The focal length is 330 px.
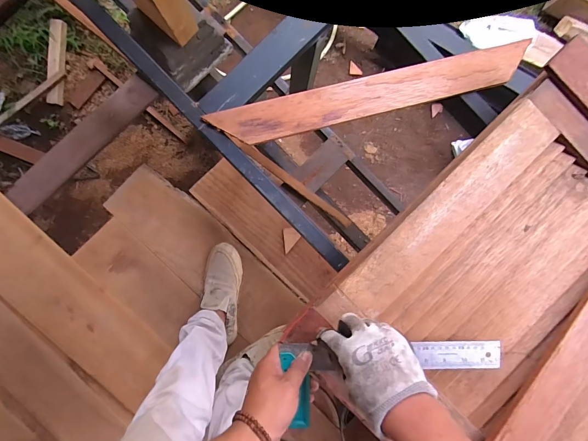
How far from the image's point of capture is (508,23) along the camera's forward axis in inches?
53.50

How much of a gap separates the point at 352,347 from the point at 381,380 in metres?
0.040

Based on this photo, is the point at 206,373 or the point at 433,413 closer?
the point at 433,413

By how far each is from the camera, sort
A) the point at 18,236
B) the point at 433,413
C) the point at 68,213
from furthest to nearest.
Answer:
the point at 68,213 → the point at 18,236 → the point at 433,413

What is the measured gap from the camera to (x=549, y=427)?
0.451 meters

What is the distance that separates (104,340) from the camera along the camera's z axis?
0.911 m

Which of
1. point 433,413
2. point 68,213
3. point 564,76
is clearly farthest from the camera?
point 68,213

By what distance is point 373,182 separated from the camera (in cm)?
98.0

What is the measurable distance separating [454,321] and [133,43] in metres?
0.661

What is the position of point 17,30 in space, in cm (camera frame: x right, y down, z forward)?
(-127.5, -87.3, 150.4)

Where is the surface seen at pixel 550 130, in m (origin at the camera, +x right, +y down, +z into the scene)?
(0.355, -0.125, 0.451)

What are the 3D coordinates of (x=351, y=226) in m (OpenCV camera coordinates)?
(0.173, 0.019, 0.975)

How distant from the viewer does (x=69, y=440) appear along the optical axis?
2.926ft

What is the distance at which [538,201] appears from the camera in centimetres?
47.0

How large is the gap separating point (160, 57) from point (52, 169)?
454 millimetres

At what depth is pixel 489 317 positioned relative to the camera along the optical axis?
0.475 meters

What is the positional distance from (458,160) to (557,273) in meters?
0.220

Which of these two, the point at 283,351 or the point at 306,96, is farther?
the point at 306,96

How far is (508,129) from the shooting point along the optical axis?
45.2 centimetres

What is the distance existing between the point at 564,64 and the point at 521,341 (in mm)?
387

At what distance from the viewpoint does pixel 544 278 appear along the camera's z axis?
18.68 inches

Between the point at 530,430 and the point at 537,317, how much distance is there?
0.503ft
